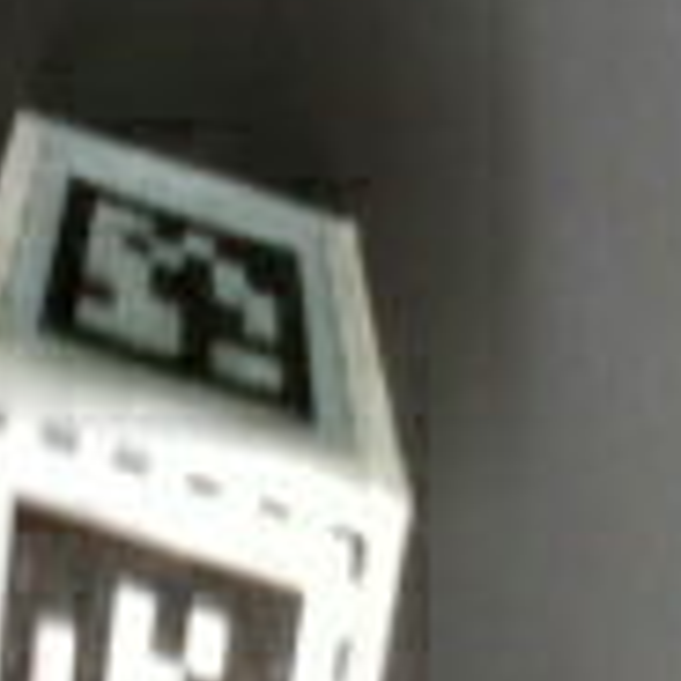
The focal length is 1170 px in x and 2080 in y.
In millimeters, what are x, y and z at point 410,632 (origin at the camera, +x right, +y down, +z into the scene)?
(7, 16, 113)

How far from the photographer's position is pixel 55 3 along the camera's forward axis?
3.86 inches

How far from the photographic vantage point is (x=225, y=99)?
0.10 m

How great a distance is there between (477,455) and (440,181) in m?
0.02

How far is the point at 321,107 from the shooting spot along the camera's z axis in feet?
0.33

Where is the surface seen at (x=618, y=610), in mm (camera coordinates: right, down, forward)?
(26, 15, 116)

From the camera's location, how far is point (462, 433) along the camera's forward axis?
4.31 inches

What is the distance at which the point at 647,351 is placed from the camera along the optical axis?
0.11 m

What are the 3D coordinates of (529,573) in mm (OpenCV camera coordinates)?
(18, 12, 114)

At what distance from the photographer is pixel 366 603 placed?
0.239 ft

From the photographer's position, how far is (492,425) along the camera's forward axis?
0.11 m

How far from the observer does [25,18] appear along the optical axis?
9.8cm

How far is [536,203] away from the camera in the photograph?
10.6 cm
